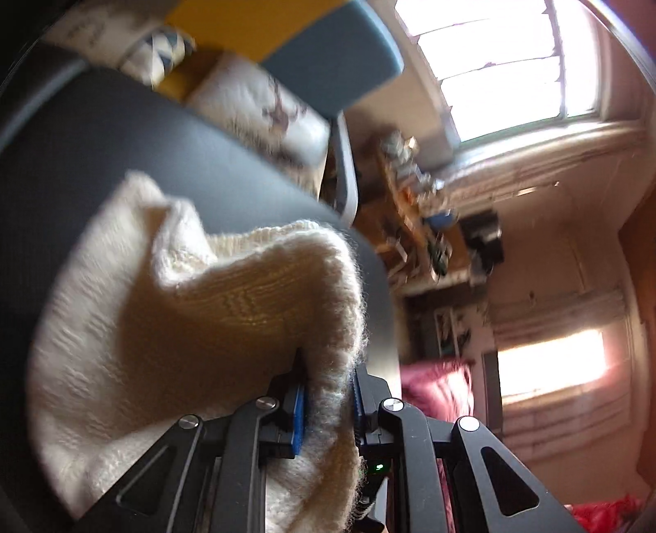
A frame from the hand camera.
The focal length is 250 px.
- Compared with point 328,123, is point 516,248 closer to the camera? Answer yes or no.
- No.
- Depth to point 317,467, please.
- The camera is 0.075 m from point 317,467.
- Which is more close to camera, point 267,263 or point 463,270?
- The closer one is point 267,263.
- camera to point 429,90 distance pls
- Close to 0.886 m.
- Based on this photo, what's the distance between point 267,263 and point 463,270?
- I get 2.095 m.
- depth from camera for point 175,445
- It's 0.051 m away.
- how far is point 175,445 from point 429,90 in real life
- Looks like 1.419 m.
